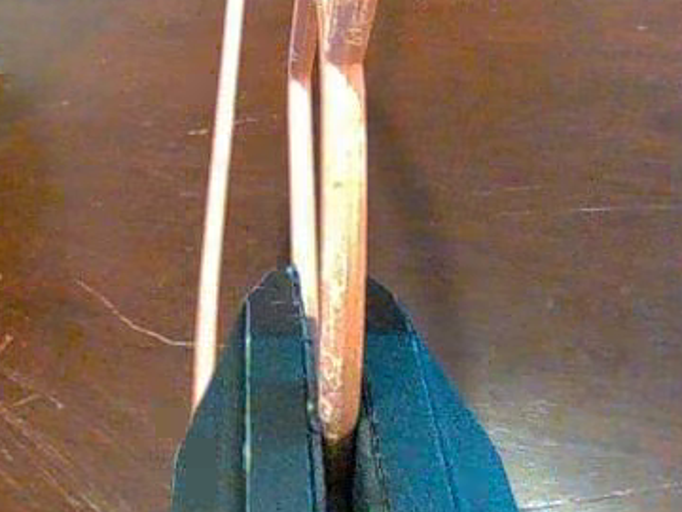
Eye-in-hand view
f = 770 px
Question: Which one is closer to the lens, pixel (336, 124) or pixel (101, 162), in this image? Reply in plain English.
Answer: Pixel (336, 124) is nearer.

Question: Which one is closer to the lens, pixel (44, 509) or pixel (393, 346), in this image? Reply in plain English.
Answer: Pixel (393, 346) is nearer.

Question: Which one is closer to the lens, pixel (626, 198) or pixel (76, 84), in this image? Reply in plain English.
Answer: Pixel (626, 198) is nearer.

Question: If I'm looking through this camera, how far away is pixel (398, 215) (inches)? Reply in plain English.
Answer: Pixel (398, 215) sits about 9.4 inches away.

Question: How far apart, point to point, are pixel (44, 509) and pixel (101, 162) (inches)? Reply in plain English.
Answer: Around 5.3 inches.

